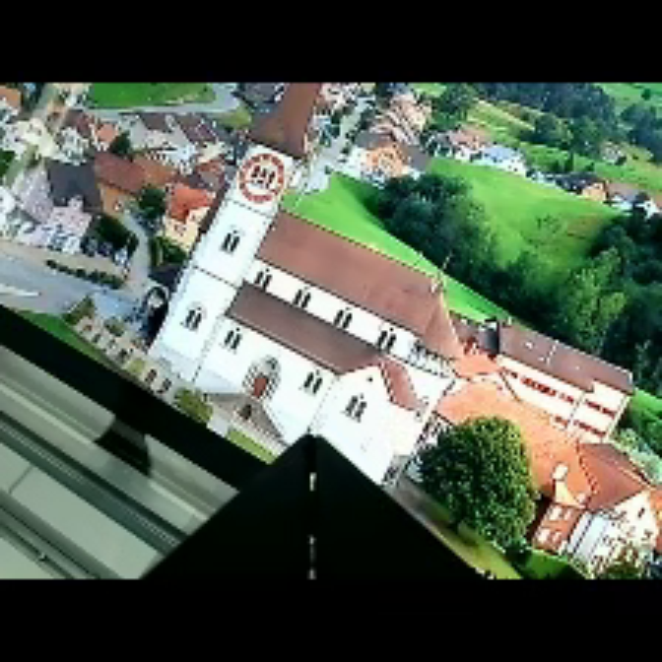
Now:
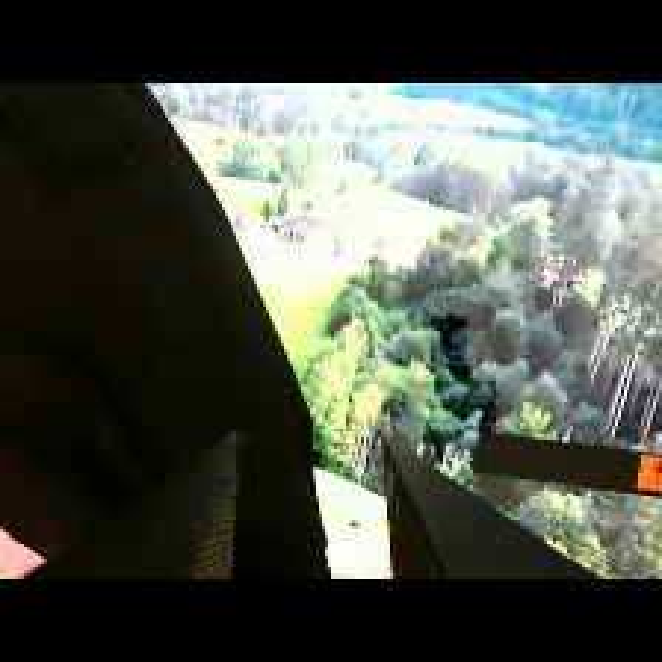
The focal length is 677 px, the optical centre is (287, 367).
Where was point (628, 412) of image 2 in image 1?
out of view
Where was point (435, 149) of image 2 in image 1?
out of view
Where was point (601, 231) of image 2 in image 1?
out of view
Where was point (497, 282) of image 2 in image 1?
out of view
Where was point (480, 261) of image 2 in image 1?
out of view
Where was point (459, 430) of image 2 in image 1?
out of view
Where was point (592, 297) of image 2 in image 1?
out of view
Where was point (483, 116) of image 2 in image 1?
out of view
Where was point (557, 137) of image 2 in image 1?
out of view
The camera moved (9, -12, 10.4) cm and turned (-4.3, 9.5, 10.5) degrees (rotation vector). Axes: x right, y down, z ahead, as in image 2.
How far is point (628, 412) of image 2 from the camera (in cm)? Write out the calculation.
Same point in image 1: out of view, so can't triangulate
Depth ≈ 36.9 cm
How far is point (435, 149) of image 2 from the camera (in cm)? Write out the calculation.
Same point in image 1: out of view, so can't triangulate
Depth ≈ 38.1 cm
